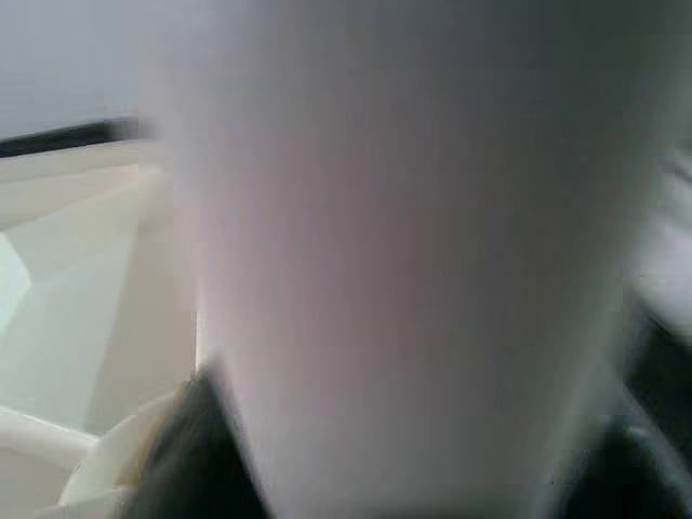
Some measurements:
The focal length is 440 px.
[INFO] camera-to-point at 487,183 distance: 0.046 meters
[INFO] camera-to-point at 220,97 distance: 0.066 meters
[INFO] measured depth of the point at 316,280: 0.051 meters
[INFO] camera-to-point at 383,242 distance: 0.049 meters
[INFO] range to the point at 227,97: 0.062 meters
[INFO] Euclidean the point at 360,363–the point at 220,97: 0.044 meters
[INFO] the point at 319,323 distance to camera: 0.053 meters
